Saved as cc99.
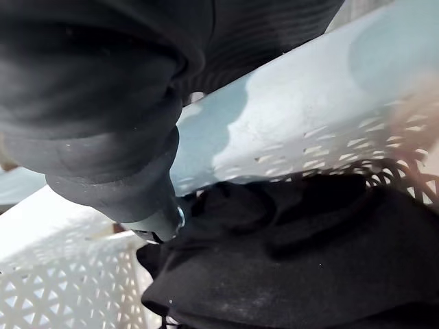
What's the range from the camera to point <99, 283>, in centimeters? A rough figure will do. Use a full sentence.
The distance from the camera to point <99, 283> is 23 cm.
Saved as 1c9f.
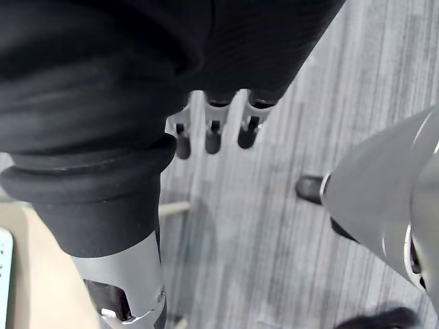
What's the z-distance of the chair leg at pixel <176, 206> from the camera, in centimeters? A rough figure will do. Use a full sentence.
The chair leg at pixel <176, 206> appears at a camera distance of 68 cm.
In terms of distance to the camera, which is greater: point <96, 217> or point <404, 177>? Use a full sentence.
Comparing point <404, 177> and point <96, 217>, the more distant object is point <404, 177>.
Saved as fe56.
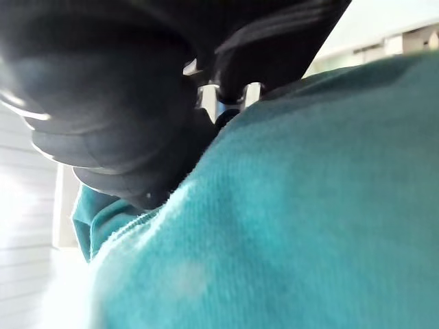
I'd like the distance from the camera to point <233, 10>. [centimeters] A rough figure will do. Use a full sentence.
Seen from the camera, point <233, 10> lies at a depth of 5 cm.
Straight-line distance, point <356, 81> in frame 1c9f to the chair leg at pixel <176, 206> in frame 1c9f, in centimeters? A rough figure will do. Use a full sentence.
The chair leg at pixel <176, 206> in frame 1c9f lies at a distance from point <356, 81> in frame 1c9f of about 63 cm.
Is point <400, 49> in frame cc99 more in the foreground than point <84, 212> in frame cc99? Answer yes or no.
yes
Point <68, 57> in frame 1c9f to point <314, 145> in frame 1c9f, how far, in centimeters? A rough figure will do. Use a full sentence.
A straight line from point <68, 57> in frame 1c9f to point <314, 145> in frame 1c9f would be 61 cm long.
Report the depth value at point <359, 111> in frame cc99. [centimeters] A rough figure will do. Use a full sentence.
The distance between the lens and point <359, 111> in frame cc99 is 8 cm.
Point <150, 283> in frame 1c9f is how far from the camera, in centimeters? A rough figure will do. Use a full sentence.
The estimated depth of point <150, 283> in frame 1c9f from the camera is 8 cm.
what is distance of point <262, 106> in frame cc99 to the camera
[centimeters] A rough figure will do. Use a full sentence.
The camera is separated from point <262, 106> in frame cc99 by 8 cm.
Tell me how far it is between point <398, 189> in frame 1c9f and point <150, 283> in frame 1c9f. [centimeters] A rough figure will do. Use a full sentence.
Point <398, 189> in frame 1c9f and point <150, 283> in frame 1c9f are 22 cm apart.
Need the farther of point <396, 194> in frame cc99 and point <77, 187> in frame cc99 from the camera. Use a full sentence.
When point <396, 194> in frame cc99 and point <77, 187> in frame cc99 are compared by camera distance, the farther is point <396, 194> in frame cc99.
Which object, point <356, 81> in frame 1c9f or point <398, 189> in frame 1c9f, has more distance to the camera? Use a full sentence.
Looking at point <356, 81> in frame 1c9f and point <398, 189> in frame 1c9f, the one further back is point <356, 81> in frame 1c9f.
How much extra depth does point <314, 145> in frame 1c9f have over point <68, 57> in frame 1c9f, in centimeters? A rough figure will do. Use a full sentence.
The front-to-back separation from point <68, 57> in frame 1c9f back to point <314, 145> in frame 1c9f is 53 cm.
